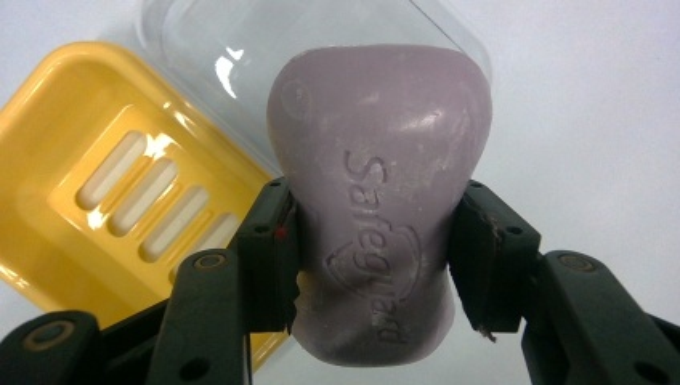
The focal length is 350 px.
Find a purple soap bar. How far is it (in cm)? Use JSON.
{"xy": [379, 108], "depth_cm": 7.0}
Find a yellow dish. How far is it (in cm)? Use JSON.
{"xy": [130, 188], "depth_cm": 15.0}
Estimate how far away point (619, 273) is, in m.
0.172
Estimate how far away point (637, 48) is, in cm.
15.9
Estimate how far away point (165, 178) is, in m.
0.150
